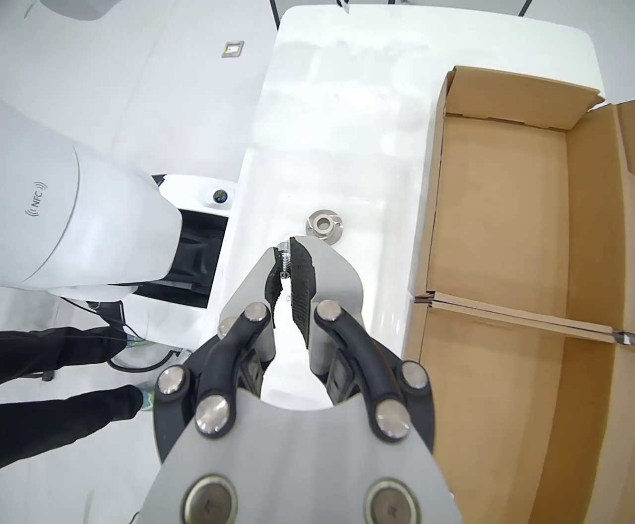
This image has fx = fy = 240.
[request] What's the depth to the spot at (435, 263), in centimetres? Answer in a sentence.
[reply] The distance from the camera to the spot at (435, 263) is 32.8 centimetres.
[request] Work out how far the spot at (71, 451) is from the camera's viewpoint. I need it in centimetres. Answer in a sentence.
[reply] Seen from the camera, the spot at (71, 451) lies at a depth of 110.7 centimetres.
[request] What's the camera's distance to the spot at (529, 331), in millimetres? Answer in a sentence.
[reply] The range from the camera to the spot at (529, 331) is 296 millimetres.
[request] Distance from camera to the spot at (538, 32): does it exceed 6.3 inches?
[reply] yes
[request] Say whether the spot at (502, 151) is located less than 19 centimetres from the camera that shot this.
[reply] no
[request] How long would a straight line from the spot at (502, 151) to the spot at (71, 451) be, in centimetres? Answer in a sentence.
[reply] distance from the spot at (502, 151) to the spot at (71, 451) is roughly 205.4 centimetres
